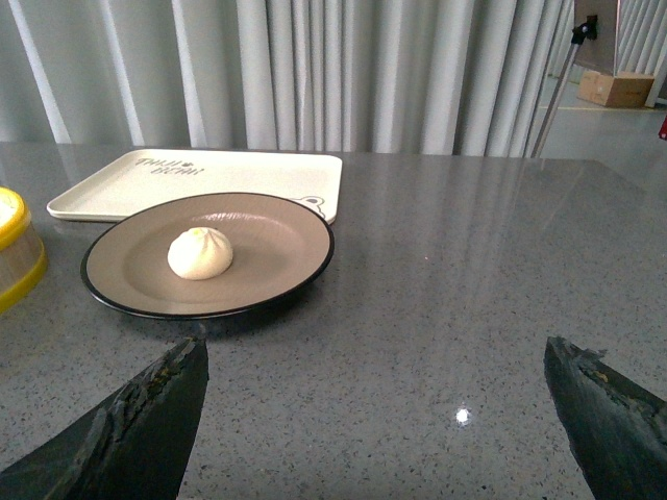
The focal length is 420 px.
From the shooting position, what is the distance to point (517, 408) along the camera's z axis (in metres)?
0.288

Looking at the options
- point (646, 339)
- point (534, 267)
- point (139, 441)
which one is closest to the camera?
point (139, 441)

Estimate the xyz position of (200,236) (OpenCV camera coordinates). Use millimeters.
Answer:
(-120, -16, 373)

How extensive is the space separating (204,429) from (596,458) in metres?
0.244

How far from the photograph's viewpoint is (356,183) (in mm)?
665

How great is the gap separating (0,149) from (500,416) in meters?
0.966

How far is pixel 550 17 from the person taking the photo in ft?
2.182

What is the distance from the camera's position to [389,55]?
721 mm

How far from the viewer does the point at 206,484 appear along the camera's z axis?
0.239 metres

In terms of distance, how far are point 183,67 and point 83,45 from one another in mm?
211

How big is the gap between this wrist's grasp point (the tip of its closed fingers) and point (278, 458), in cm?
18.9

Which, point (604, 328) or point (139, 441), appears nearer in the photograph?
point (139, 441)

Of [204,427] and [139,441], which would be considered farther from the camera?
[204,427]

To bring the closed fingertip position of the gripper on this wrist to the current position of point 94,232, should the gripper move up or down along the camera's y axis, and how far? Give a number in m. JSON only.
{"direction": "up", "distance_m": 0.050}

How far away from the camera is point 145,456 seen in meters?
0.073

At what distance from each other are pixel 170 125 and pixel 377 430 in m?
0.757

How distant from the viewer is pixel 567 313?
0.382 m

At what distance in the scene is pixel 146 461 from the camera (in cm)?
7.3

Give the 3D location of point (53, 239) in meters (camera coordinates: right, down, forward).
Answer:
(-0.335, -0.019, 0.491)

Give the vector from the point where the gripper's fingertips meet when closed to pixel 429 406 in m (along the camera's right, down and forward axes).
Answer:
(0.059, 0.084, 0.189)

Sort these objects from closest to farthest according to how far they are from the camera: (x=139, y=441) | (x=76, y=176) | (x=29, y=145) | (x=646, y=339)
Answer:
(x=139, y=441) → (x=646, y=339) → (x=76, y=176) → (x=29, y=145)

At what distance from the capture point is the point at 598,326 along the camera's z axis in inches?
14.44

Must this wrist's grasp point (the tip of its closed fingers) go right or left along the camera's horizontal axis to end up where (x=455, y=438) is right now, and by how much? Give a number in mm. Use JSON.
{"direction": "right", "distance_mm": 71}

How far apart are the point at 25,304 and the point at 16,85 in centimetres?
64.1

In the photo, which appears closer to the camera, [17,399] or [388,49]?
[17,399]

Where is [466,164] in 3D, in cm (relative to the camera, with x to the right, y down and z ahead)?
(24.4, -16.8, 76.2)

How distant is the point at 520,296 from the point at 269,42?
59.2 centimetres
